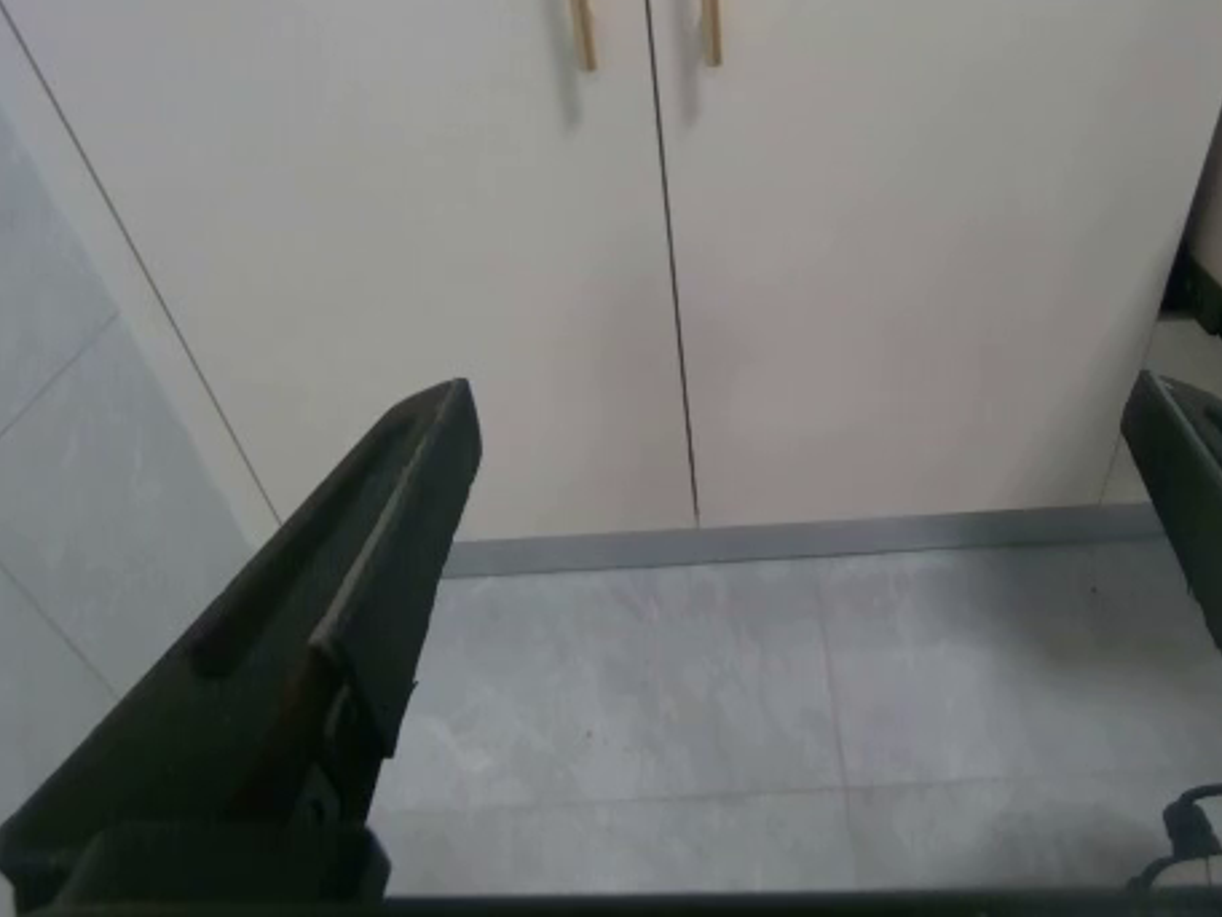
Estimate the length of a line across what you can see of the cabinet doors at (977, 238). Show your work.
Actual size ~ 41.5 cm
Edge pixels: (673, 238), (1177, 238)
Apparent size = 1177 - 673 = 504 px
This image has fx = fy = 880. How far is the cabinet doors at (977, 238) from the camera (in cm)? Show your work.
Distance = focal length * actual size / apparent size = 880 * 41.5 / 504 = 72.5 cm
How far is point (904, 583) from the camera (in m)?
1.007
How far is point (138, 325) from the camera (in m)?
0.701
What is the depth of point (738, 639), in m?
0.961
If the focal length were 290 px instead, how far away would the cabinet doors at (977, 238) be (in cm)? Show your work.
Distance = focal length * actual size / apparent size = 290 * 41.5 / 504 = 23.9 cm
